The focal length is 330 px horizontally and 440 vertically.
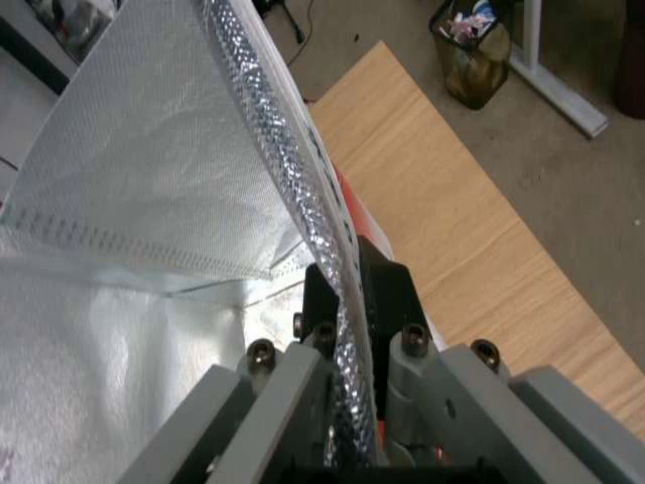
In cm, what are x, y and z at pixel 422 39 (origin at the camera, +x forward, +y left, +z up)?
(158.8, -49.0, 74.8)

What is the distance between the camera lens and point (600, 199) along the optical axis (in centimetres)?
97.3

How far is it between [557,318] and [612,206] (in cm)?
90.3

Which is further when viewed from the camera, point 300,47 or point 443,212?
point 300,47

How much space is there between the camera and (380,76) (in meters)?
0.561

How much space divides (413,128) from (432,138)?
3.6 centimetres

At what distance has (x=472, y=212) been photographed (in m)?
0.397

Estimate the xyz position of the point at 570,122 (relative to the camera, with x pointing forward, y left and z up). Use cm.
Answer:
(110.2, -84.5, 31.2)

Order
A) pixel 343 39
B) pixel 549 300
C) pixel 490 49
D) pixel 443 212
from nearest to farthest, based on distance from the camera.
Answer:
pixel 549 300 < pixel 443 212 < pixel 490 49 < pixel 343 39

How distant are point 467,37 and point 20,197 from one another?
1322mm

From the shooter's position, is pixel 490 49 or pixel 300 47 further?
pixel 300 47

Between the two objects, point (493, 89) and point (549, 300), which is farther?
point (493, 89)

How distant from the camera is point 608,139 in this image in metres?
1.022

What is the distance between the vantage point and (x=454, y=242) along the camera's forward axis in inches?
15.51

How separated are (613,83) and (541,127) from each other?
216mm

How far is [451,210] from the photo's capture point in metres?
0.411

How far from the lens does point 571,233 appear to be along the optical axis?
0.979 meters

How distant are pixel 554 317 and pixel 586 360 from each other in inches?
1.45

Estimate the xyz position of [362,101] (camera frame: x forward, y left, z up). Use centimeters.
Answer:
(56.3, -6.8, 18.3)

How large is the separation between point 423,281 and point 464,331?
0.064m

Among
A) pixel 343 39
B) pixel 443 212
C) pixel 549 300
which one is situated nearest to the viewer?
pixel 549 300

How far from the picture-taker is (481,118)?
1.275m

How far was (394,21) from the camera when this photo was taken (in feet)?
5.713
